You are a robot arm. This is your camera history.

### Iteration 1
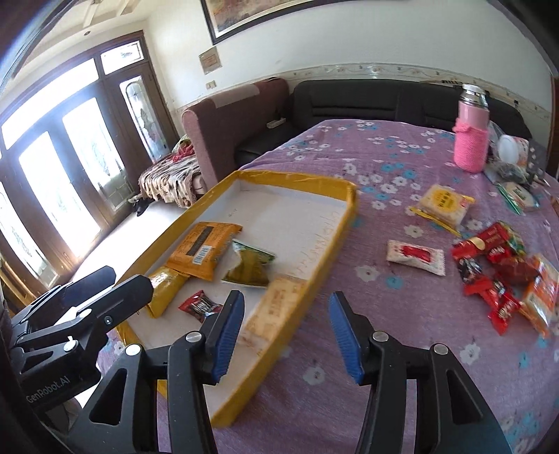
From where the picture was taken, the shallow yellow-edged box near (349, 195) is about 256mm away.

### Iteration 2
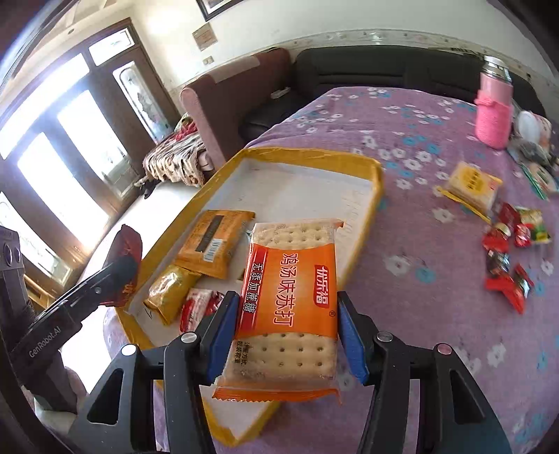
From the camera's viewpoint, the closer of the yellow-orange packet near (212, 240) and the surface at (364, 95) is the yellow-orange packet near (212, 240).
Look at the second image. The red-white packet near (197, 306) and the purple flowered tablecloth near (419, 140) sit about 389mm from each other.
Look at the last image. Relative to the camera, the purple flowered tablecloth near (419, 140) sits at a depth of 270mm.
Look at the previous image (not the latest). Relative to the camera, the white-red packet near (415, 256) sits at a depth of 205mm.
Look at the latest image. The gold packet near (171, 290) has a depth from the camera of 212mm.
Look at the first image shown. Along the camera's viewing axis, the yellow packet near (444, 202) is 242mm out.
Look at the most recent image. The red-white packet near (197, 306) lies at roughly 204mm from the camera.
